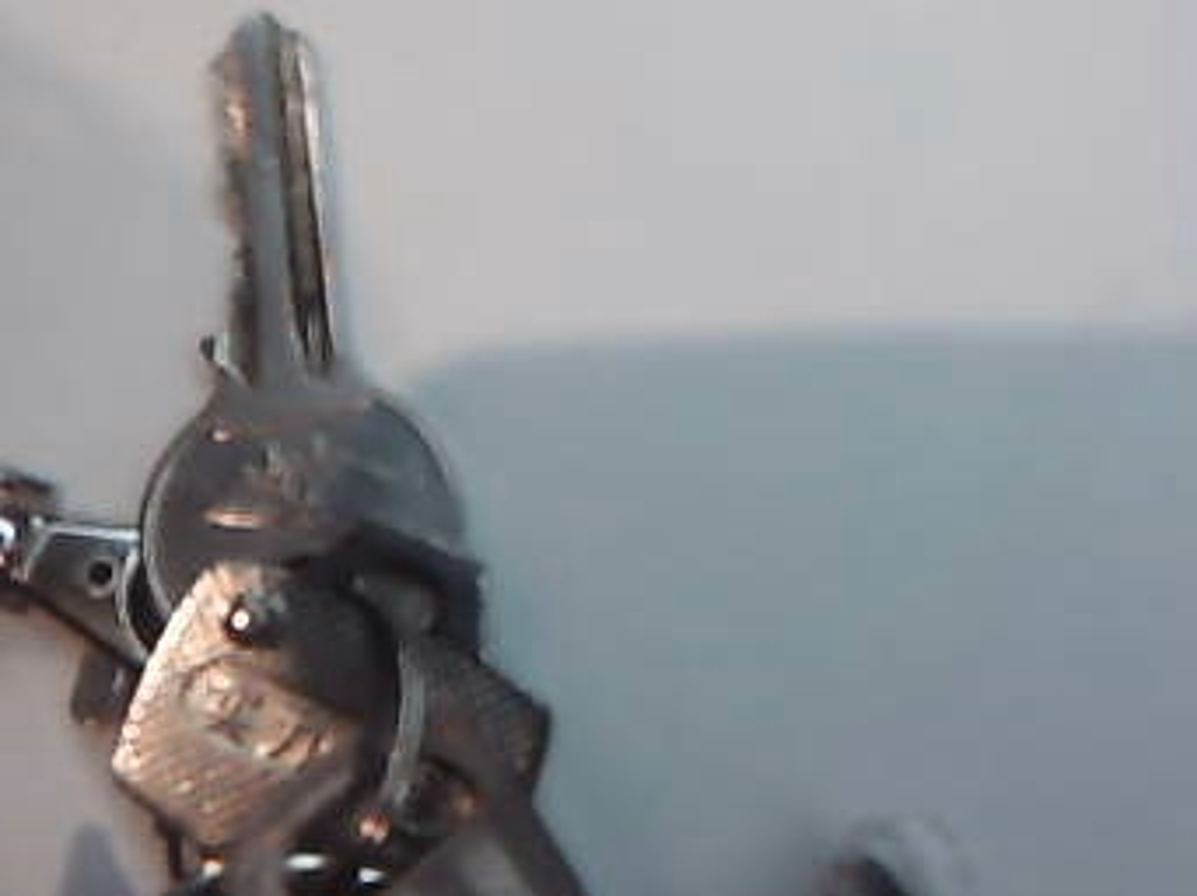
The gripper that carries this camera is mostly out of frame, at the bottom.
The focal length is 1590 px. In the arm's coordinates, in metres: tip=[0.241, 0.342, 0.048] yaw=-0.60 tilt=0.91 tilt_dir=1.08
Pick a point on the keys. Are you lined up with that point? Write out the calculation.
Keys: pixel (299, 596)
Spot straight below the gripper: (458, 888)
Offset right in the picture ≈ -0.013 m
Offset up in the picture ≈ 0.019 m
Picture right, in the arm's axes = (cos(yaw), sin(yaw)) = (cos(-0.60), sin(-0.60)) = (0.825, -0.565)
Picture up, in the arm's axes = (-sin(yaw), cos(yaw)) = (0.565, 0.825)
Move = offset right × picture right + offset up × picture up = -0.013 × (0.825, -0.565) + 0.019 × (0.565, 0.825) = (0.000, 0.023) m
Goal = tip + move = (0.241, 0.342) + (0.000, 0.023) = (0.241, 0.365) m
Length of the move = √(0.000² + 0.023²) = 0.023 m
Lined up (within 0.02 m)? 0.023 ≥ 0.02, so no
